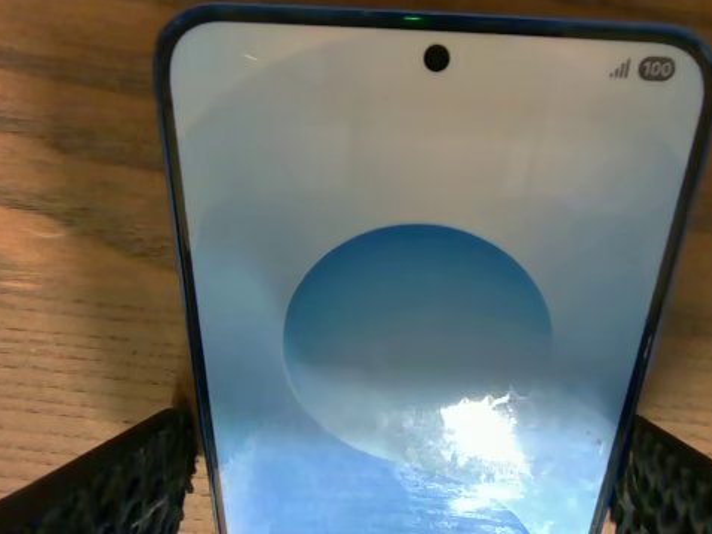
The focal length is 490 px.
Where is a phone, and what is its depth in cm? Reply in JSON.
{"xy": [435, 163], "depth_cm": 6.8}
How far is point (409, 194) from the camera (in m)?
0.069
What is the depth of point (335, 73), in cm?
6.4
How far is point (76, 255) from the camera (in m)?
0.082
